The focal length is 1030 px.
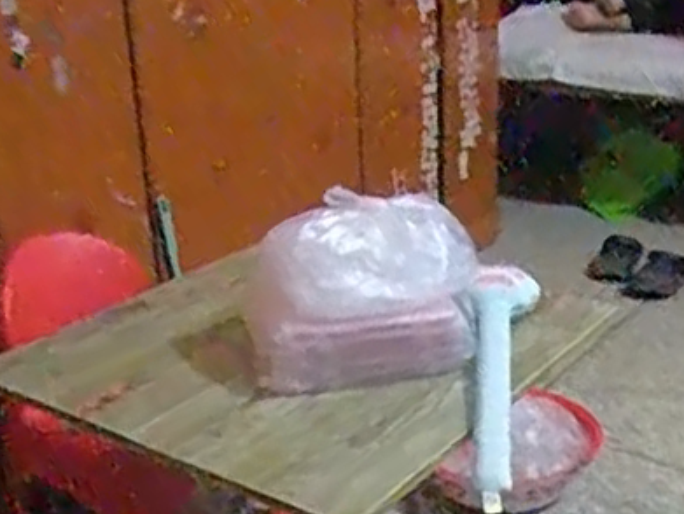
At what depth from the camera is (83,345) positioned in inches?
51.46

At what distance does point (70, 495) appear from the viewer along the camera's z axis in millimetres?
1104

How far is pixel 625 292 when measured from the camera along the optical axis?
8.735 feet

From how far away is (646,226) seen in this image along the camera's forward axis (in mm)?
2712

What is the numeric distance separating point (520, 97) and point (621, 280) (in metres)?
0.567

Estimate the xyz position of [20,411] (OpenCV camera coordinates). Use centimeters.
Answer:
(-33.9, 16.3, 107.5)

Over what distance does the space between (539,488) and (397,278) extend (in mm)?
767

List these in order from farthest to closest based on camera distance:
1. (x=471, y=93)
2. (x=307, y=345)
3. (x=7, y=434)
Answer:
(x=471, y=93)
(x=307, y=345)
(x=7, y=434)

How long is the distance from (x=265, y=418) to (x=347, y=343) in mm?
123

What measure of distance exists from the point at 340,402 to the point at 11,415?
0.348 m

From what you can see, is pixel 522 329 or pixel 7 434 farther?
pixel 522 329

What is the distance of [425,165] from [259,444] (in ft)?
4.975

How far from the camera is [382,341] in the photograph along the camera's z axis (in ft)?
3.721

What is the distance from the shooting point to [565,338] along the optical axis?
1.195 meters

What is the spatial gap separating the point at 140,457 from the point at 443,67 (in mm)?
1546

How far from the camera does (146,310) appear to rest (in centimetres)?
137.2

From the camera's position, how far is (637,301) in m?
2.615

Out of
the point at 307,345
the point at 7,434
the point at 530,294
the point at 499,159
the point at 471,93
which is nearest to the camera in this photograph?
the point at 7,434

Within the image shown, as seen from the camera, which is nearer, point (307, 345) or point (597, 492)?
point (307, 345)

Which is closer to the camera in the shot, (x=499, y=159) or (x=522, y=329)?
(x=522, y=329)

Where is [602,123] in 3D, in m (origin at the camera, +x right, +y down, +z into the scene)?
(0.693, -0.354, 2.755)

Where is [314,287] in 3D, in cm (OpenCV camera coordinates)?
(-3.1, 3.4, 113.5)

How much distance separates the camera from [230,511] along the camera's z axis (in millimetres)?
1152
